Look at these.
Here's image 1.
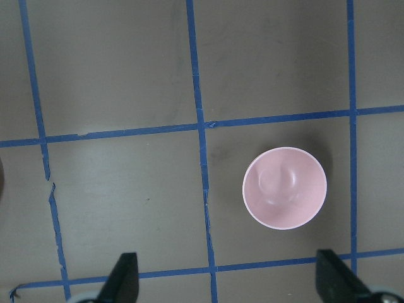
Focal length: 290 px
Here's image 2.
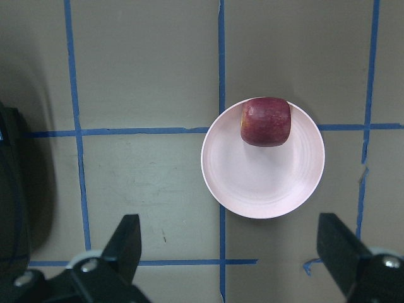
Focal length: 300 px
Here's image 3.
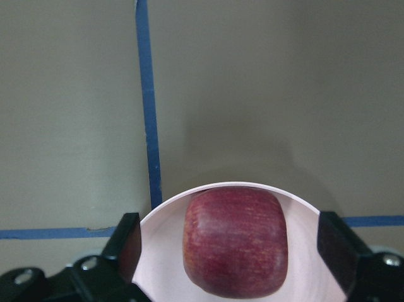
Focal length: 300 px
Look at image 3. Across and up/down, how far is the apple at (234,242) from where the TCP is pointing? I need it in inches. right by 0.2 inches / down by 0.8 inches
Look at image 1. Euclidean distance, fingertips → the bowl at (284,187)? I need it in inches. roughly 13.0 inches
